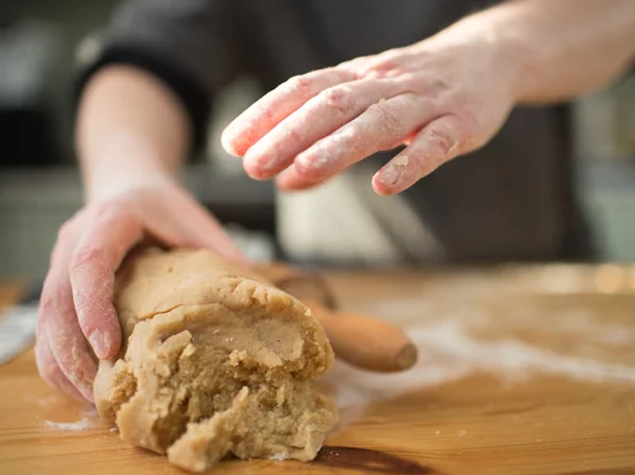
> What width must the gripper clear to close on the ball of dough near (213,363) (m)?
0.114 m
> Ranking the wooden rolling pin near (345,325) and the ball of dough near (213,363) by distance from the camera, which comes out farther?
the wooden rolling pin
